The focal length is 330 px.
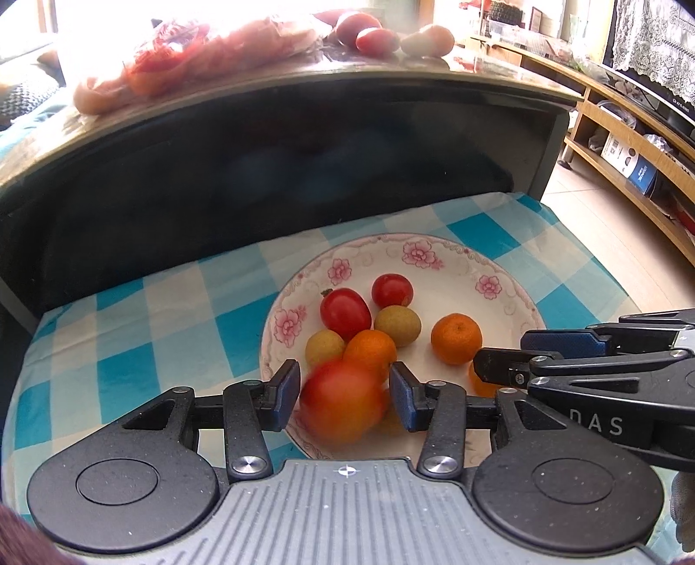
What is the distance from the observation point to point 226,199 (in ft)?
0.76

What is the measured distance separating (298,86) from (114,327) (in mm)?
232

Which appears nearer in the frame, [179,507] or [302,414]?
[179,507]

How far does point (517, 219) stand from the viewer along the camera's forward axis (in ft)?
1.00

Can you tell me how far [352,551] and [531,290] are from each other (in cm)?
26.2

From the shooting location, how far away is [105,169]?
6.59 inches

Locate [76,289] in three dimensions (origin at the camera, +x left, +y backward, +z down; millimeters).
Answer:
(255, -226, -5)

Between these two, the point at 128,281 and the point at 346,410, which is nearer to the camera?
the point at 346,410

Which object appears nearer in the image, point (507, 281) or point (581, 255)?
point (507, 281)

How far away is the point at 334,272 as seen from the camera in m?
0.23

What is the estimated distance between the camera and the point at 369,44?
0.702 feet

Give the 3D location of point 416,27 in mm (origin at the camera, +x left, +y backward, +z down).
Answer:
(-520, -1857, -2072)

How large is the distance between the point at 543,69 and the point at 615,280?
4.344ft

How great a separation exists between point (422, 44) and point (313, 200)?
18.0cm

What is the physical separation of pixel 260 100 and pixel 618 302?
0.34 meters

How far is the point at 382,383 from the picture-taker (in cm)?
16.6

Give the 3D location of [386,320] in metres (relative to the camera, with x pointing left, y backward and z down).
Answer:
(-0.023, -0.199, 0.016)

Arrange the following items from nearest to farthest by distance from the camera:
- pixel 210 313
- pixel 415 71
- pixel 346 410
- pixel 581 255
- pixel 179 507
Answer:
1. pixel 179 507
2. pixel 346 410
3. pixel 415 71
4. pixel 210 313
5. pixel 581 255

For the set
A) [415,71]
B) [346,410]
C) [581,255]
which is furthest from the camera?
[581,255]

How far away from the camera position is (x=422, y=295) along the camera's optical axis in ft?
0.77

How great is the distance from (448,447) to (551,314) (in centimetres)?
21.8

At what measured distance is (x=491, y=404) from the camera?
9.5 centimetres

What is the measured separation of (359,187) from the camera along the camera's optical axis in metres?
0.27
